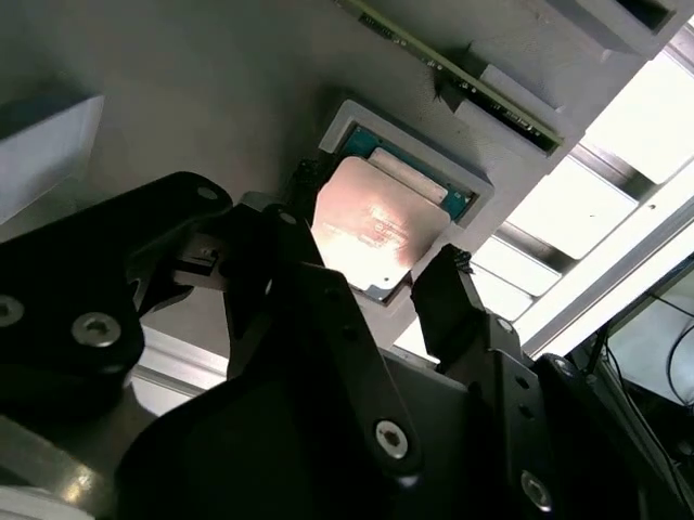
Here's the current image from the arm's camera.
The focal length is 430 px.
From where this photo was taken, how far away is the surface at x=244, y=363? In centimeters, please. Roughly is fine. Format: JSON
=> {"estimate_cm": 10}
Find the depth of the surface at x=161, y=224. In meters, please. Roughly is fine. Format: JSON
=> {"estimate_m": 0.09}
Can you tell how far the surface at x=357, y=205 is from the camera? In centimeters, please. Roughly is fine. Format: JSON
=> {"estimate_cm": 14}
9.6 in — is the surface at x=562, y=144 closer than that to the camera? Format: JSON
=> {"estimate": true}
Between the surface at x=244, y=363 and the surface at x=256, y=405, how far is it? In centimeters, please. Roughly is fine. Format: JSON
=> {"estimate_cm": 3}
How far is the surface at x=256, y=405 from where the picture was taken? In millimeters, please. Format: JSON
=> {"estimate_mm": 67}
